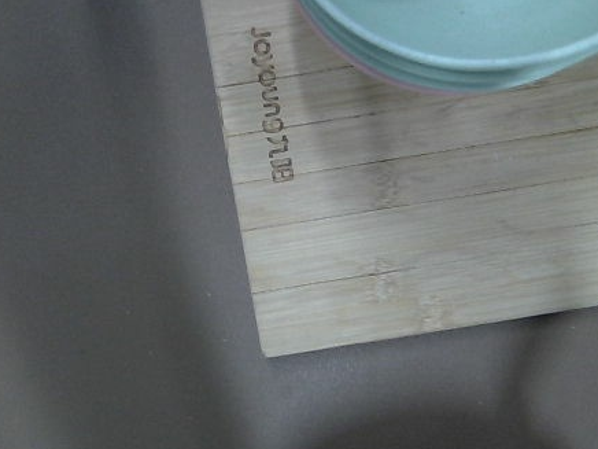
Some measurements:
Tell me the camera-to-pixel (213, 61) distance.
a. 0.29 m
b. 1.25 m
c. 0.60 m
a

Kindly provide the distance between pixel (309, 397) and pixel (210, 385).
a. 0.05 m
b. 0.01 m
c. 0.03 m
a

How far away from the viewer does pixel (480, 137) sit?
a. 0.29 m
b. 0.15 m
a

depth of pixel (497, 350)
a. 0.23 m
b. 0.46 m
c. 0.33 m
c

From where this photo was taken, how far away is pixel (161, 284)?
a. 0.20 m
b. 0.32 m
b

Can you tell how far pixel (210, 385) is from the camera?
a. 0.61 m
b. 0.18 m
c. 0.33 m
c

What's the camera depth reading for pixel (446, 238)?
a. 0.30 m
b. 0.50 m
a

